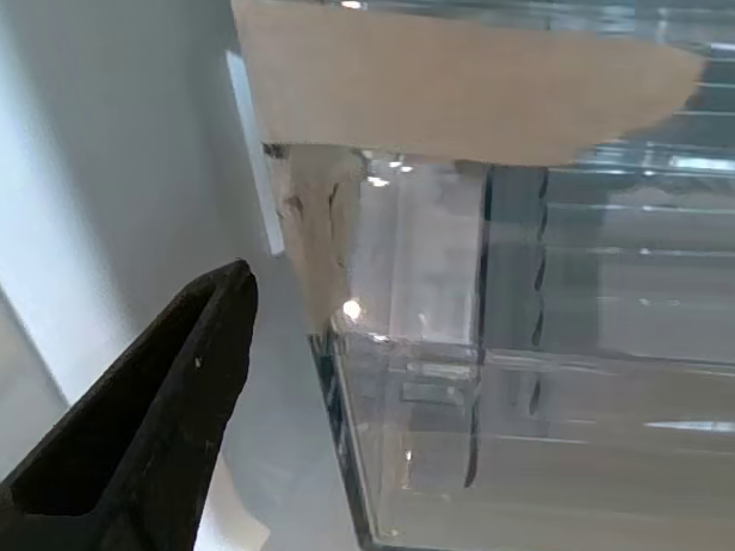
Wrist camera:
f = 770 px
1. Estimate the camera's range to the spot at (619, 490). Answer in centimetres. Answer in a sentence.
The distance between the lens and the spot at (619, 490) is 18.6 cm.
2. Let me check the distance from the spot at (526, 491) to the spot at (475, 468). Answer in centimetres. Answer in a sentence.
The straight-line distance between the spot at (526, 491) and the spot at (475, 468) is 1.4 cm.
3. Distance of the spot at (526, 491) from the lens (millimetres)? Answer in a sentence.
The z-distance from the camera to the spot at (526, 491) is 187 mm.
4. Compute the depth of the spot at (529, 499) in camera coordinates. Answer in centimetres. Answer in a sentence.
In camera coordinates, the spot at (529, 499) has a depth of 18.6 cm.
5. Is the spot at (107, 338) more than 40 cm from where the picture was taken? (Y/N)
N
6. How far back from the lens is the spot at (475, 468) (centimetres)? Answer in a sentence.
The spot at (475, 468) is at a depth of 18.9 cm.
